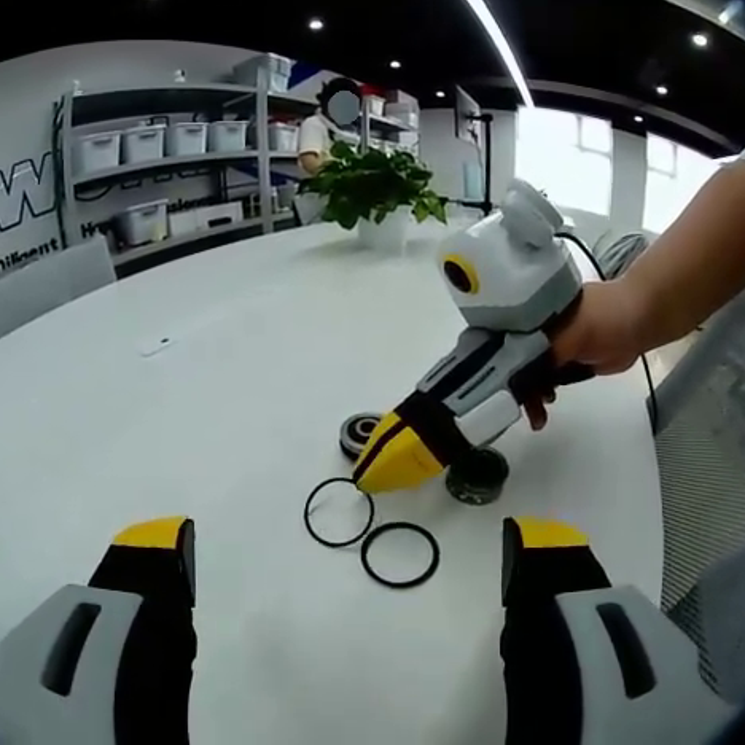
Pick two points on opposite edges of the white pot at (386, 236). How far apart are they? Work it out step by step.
Real size ≈ 12.8 cm
Edge pixels: (359, 226), (407, 231)
Apparent size = √((407 − 359)² + (231 − 226)²) = 48 px
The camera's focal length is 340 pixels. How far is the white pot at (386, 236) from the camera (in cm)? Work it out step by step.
Distance = focal length × real size ÷ apparent size = 340 × 12.8 ÷ 48 = 90.7 cm
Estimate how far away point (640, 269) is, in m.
0.158
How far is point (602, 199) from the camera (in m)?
3.841
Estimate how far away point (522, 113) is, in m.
3.897
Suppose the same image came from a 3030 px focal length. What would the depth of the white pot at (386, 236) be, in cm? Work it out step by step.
Distance = focal length × real size ÷ apparent size = 3030 × 12.8 ÷ 48 = 808.0 cm
